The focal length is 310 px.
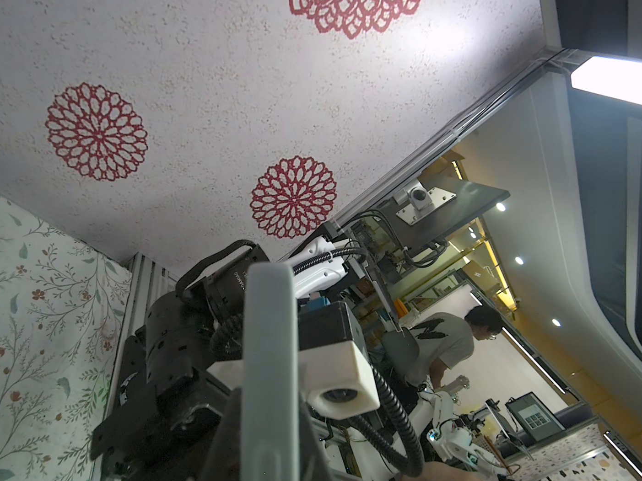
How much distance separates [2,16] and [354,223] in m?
0.744

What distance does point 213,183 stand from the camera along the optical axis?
62.3 centimetres

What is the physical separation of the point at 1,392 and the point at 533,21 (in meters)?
1.070

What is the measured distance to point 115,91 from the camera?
47.1 centimetres

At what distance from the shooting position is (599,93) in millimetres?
607

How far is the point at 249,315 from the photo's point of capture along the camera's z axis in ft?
0.211

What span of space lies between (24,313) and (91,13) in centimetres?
43.3

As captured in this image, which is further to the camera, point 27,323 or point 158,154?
point 158,154

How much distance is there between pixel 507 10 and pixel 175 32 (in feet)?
2.114

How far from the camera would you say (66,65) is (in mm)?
427

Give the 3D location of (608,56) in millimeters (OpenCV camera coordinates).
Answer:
(477, -294, 606)

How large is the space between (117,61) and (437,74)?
0.622 metres

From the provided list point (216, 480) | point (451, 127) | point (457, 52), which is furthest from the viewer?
point (451, 127)

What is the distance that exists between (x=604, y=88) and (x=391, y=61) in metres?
0.347

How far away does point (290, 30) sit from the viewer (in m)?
0.532

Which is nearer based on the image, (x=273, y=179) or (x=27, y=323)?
(x=27, y=323)

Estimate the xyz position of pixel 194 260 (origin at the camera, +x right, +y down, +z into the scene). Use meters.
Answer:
(-0.311, 0.046, 0.705)

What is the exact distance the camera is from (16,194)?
49.4cm

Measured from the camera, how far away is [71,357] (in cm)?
40.1

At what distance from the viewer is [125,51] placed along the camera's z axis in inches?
17.64

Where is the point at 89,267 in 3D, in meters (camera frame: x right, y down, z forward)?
(-0.433, 0.048, 0.511)

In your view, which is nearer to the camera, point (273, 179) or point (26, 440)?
point (26, 440)

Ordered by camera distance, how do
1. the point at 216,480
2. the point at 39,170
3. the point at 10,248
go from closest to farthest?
the point at 216,480 < the point at 10,248 < the point at 39,170
